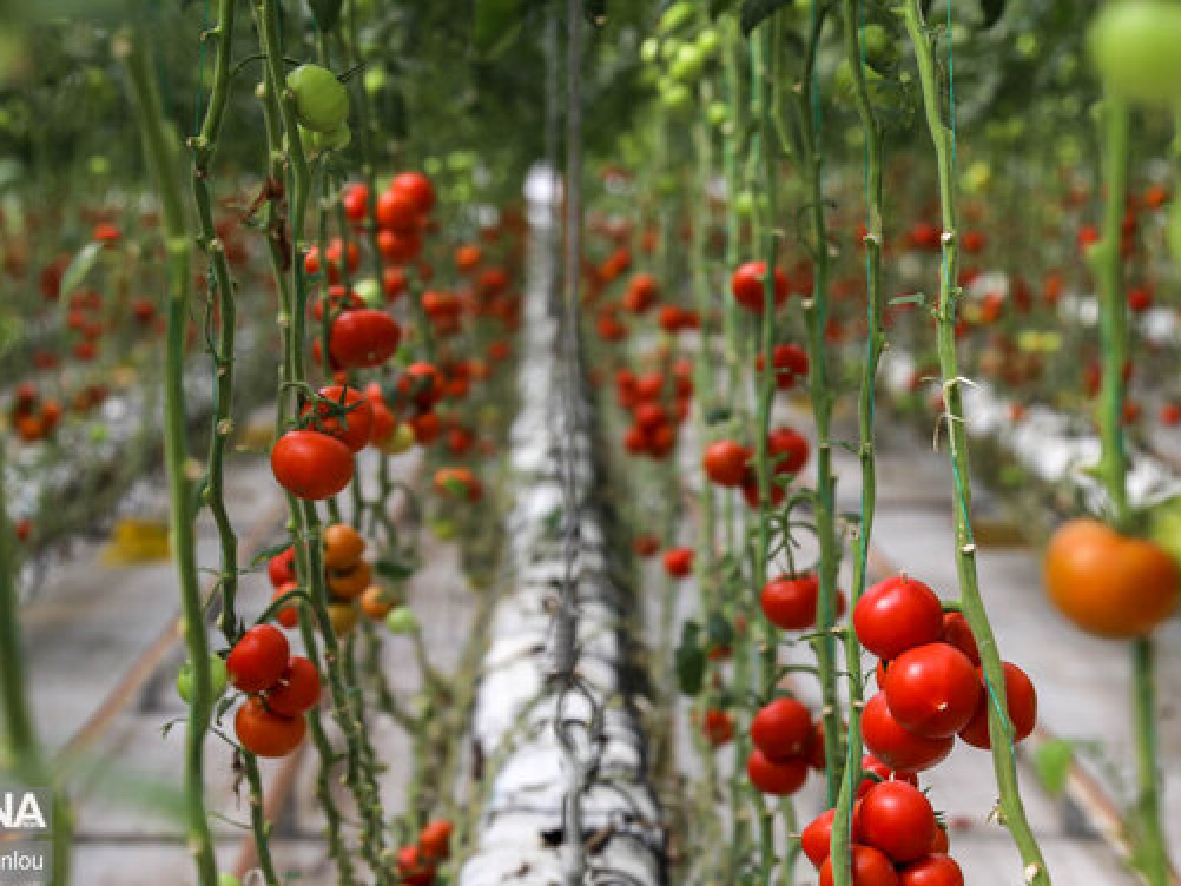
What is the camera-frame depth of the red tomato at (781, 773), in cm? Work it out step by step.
Edge pixels: (746, 768), (806, 782)
Real size across the line of sight ≈ 4.9 cm
Size in the image = √((806 − 746)² + (782 − 768)²) = 62 px
Focal length ≈ 1370 px
Depth = focal length × real size ÷ size in the image = 1370 × 4.9 ÷ 62 = 108.3 cm
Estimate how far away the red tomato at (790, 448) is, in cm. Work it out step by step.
Edge pixels: (788, 426), (788, 476)
Real size across the line of sight ≈ 5.1 cm
Size in the image = 476 − 426 = 50 px
Depth = focal length × real size ÷ size in the image = 1370 × 5.1 ÷ 50 = 139.7 cm
